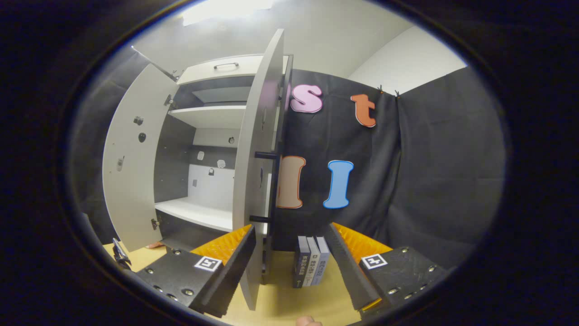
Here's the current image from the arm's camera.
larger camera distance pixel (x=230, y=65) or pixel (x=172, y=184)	Pixel (x=172, y=184).
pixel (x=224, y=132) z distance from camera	696 mm.
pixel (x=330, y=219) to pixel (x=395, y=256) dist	792 mm.
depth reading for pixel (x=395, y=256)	58 mm.
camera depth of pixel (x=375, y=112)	815 mm.
